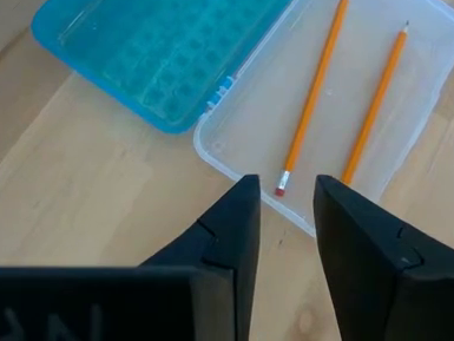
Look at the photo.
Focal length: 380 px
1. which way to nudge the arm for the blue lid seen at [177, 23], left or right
left
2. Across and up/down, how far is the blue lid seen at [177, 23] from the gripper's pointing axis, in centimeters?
left: 7.0 centimetres, up: 3.4 centimetres
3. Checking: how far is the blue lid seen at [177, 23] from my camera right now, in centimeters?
roughly 30.5 centimetres
